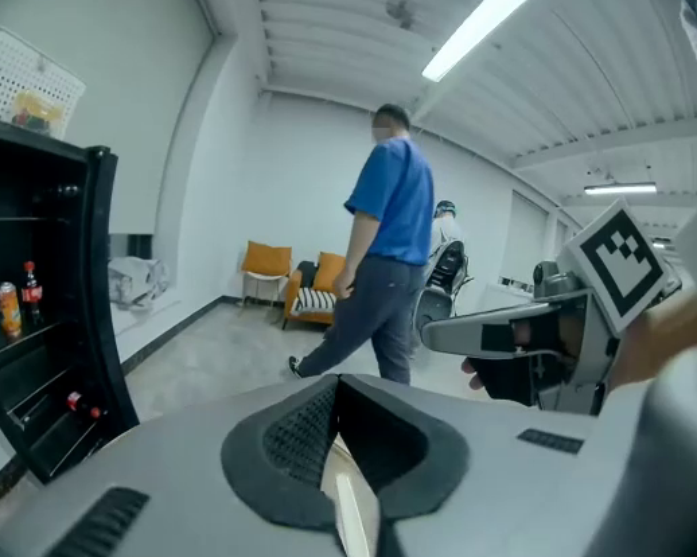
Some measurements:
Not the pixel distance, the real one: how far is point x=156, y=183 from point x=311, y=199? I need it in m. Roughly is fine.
1.6 metres
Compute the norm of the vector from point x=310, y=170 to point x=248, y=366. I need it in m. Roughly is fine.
2.2 metres
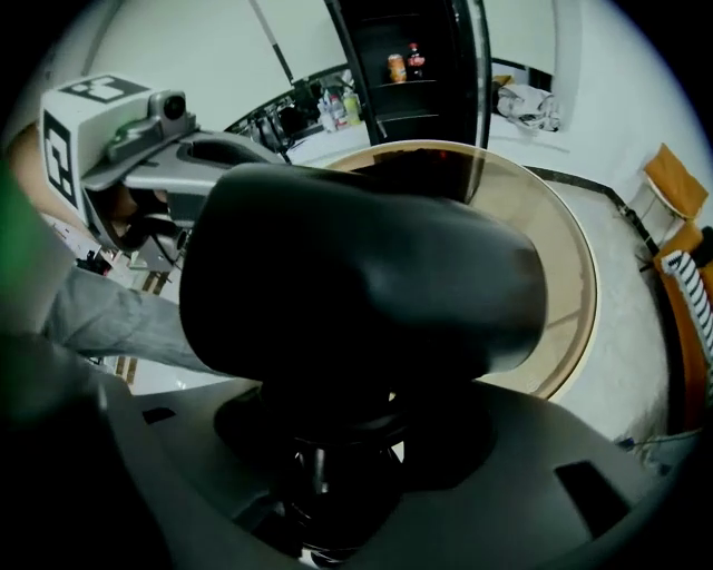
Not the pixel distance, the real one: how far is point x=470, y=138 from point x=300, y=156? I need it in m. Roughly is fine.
1.0 metres
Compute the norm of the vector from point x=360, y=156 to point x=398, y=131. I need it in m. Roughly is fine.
0.4 metres
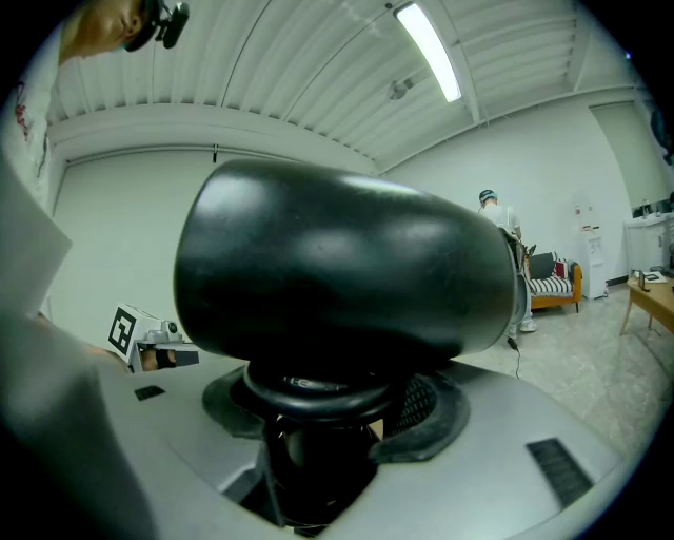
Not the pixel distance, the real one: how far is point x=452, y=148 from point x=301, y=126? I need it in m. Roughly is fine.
2.3 metres
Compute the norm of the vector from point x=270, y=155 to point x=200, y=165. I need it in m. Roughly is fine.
0.8 metres
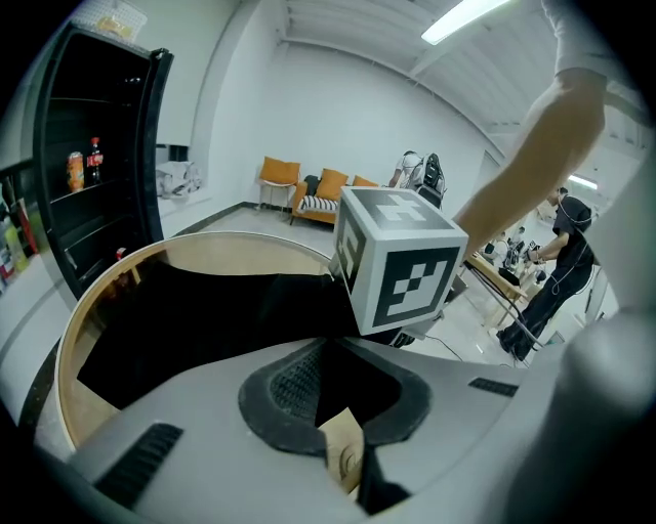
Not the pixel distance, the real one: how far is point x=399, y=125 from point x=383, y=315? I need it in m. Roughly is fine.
2.9 metres
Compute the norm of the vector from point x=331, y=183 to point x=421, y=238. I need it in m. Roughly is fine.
2.2 metres
